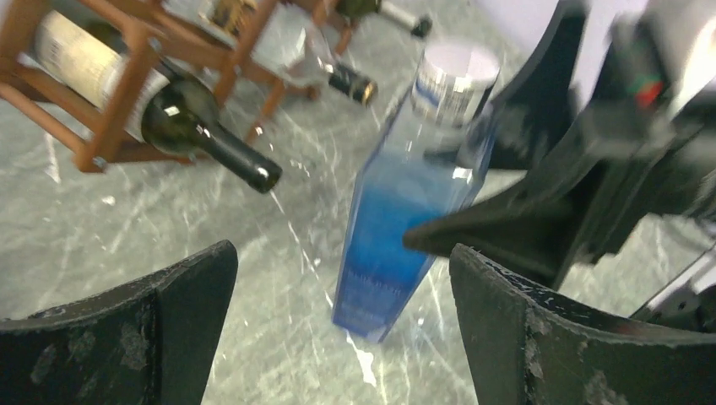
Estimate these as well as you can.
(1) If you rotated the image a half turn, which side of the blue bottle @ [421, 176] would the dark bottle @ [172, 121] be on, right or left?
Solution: Right.
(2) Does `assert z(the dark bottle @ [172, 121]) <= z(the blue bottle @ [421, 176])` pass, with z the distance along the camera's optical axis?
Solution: No.
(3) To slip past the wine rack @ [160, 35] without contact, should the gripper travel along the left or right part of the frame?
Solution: Right.
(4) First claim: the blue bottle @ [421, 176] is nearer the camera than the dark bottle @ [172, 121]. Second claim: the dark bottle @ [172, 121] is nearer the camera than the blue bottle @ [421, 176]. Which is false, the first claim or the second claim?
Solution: The second claim.
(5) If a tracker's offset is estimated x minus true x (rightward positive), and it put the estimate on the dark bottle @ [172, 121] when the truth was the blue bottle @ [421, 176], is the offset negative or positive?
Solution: Negative.
